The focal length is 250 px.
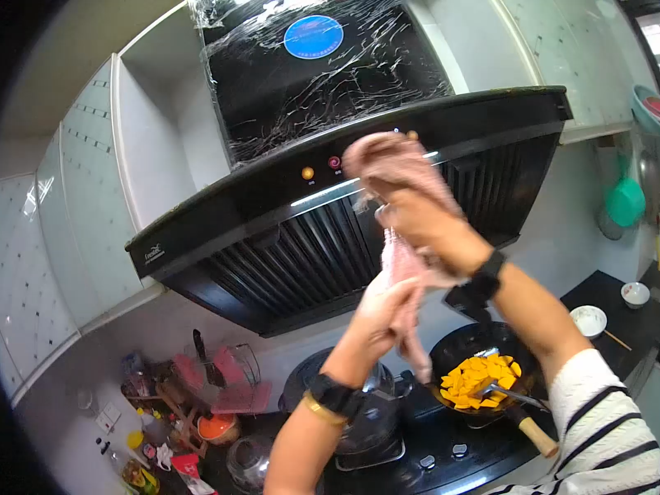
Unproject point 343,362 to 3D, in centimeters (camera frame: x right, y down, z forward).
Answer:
(1.2, 12.2, 24.9)

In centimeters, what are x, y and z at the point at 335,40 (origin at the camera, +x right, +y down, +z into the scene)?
(-0.5, -34.0, 31.5)

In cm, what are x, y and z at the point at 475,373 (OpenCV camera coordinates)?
(45.0, 40.9, 63.8)

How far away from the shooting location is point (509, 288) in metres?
0.223

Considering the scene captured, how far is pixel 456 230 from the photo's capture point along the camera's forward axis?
27.9 cm

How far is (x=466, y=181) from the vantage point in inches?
18.64

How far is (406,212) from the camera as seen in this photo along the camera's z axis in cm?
29.6

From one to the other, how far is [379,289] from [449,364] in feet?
1.927

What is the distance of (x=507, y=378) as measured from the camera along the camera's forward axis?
21.63 inches

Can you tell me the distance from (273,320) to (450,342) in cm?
54.3

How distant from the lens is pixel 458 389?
599 millimetres

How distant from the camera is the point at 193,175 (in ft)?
2.546

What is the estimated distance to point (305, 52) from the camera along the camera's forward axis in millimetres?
325

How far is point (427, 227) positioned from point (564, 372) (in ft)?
0.770

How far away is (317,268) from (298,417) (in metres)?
0.404

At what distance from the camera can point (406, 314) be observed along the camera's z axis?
0.266 meters

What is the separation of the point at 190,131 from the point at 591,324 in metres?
1.614
